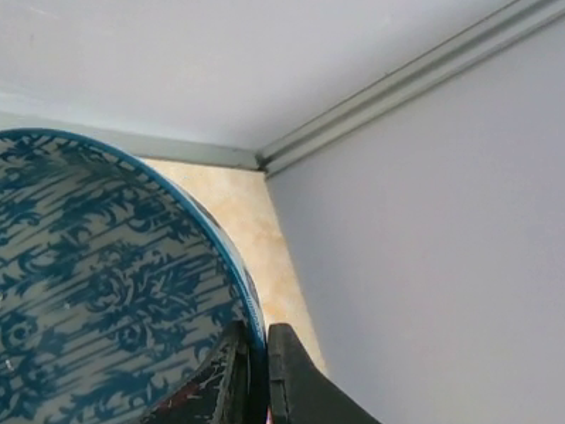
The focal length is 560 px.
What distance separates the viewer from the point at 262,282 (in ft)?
1.830

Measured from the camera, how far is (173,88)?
1.584 ft

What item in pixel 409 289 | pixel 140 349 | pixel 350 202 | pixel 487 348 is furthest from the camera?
pixel 350 202

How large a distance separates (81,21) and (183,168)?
187 millimetres

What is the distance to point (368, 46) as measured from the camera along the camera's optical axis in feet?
1.738

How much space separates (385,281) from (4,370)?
49.5cm

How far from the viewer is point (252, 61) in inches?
19.18

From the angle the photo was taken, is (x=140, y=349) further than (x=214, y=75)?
No

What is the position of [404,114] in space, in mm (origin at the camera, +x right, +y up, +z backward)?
(131, 104, -607)

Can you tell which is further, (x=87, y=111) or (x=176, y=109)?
(x=176, y=109)

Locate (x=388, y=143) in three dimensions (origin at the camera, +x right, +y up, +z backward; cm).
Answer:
(11.6, 7.4, -61.7)

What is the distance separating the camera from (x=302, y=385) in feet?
0.308

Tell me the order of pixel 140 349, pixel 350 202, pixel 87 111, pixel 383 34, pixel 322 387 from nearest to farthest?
1. pixel 322 387
2. pixel 140 349
3. pixel 87 111
4. pixel 383 34
5. pixel 350 202

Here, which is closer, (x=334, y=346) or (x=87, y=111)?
(x=87, y=111)

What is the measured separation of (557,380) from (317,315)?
9.72 inches

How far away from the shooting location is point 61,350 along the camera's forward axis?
0.544 ft

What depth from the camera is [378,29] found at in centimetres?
50.5

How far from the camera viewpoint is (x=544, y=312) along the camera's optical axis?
0.526 meters

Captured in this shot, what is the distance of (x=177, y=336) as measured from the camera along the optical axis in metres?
0.160

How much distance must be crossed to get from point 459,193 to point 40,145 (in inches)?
19.35

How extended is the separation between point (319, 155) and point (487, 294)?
0.246 metres

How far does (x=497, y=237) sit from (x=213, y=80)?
1.027 ft

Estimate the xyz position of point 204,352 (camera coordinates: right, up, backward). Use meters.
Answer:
(-0.023, -0.040, -0.158)
